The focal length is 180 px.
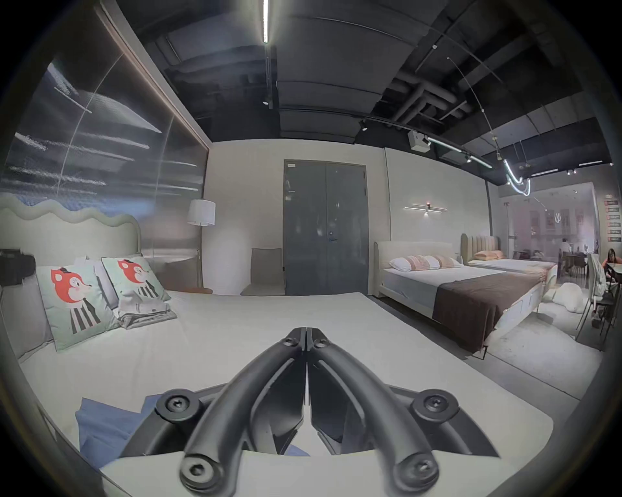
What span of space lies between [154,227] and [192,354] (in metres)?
1.747

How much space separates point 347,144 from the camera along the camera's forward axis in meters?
2.989

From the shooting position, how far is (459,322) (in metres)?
1.163

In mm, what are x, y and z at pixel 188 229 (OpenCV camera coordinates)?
(-1799, -289, 2312)

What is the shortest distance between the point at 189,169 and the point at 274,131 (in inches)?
63.70

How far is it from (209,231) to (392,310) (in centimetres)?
305.0

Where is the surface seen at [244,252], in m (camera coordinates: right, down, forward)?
(-1.052, 0.047, 2.805)

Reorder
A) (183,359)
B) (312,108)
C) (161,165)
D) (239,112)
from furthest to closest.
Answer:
(239,112) > (312,108) > (161,165) > (183,359)

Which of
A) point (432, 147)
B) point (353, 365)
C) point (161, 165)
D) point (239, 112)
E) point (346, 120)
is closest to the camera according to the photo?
point (353, 365)

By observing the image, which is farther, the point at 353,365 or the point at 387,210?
the point at 387,210

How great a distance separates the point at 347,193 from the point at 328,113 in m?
1.354

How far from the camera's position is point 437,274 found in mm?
2065

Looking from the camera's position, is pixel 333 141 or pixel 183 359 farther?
pixel 333 141

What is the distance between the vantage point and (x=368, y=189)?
10.012 feet

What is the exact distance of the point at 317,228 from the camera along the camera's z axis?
2.962m

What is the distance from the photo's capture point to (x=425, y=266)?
2.524 meters

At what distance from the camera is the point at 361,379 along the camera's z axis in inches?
2.39

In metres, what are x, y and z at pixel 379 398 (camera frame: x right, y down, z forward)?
(0.025, 0.054, 0.050)

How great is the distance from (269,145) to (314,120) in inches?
35.33

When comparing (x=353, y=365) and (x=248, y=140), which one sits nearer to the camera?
(x=353, y=365)

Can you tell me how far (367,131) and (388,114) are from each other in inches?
25.64

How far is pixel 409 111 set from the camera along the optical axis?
2.542 metres

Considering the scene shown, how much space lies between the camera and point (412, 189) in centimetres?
313.7
